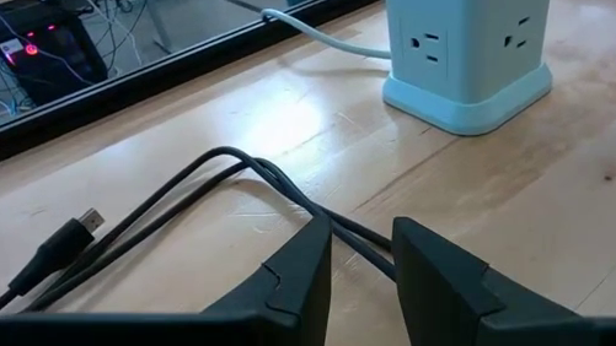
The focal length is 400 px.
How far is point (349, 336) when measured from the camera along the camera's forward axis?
0.142 meters

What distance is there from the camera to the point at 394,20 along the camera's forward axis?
22.4cm

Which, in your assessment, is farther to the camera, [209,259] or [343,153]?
[343,153]

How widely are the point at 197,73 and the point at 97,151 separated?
11.2 centimetres

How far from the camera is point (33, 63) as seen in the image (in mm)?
2458

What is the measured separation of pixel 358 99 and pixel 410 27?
0.065m

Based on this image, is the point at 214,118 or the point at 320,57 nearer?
the point at 214,118

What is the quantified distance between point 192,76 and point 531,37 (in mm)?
268

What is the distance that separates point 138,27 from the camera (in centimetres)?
328.7

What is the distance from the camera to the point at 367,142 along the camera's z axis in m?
0.229

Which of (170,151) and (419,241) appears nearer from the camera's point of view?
(419,241)

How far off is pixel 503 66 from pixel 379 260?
12.8 centimetres

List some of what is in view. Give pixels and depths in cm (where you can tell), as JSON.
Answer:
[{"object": "black USB cable", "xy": [64, 247]}, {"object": "white cube power hub", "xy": [471, 32], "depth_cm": 18.7}]

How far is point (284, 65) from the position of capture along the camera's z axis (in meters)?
0.339

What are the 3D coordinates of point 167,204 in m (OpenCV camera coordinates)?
(-0.077, 0.017, 0.224)

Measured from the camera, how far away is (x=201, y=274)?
180 mm

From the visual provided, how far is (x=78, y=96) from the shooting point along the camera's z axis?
0.326 meters

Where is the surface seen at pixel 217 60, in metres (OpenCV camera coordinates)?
(-0.082, -0.102, 0.360)
